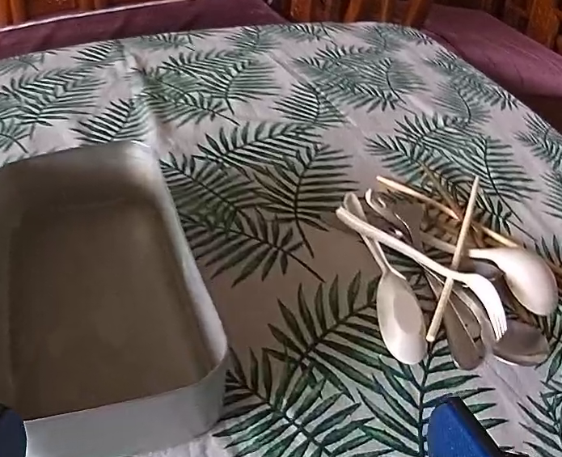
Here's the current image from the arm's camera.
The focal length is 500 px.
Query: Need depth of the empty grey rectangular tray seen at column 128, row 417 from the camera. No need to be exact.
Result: About 20 centimeters
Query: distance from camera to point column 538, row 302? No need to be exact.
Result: About 32 centimeters
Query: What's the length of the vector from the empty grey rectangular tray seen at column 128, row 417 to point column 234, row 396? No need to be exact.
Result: About 7 centimeters
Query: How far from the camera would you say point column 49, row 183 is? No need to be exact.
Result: About 33 centimeters
